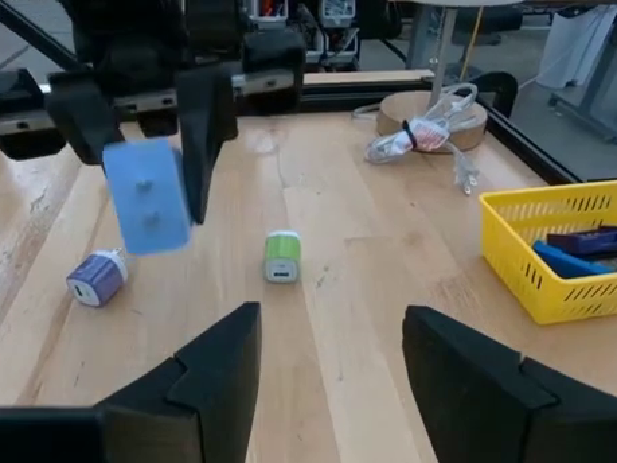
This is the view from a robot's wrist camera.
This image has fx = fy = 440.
Can you estimate how wide the light blue plug block actually is? No need to be exact. Say it as you would aloud.
Three centimetres
Where along the depth axis is the light blue plug block, counting from the camera? No need to be exact. Say it as you would aloud.
Seventeen centimetres
Could you tell me how long the light blue plug block is in the real world? No need to be exact. Say it as you would aloud.
Five centimetres
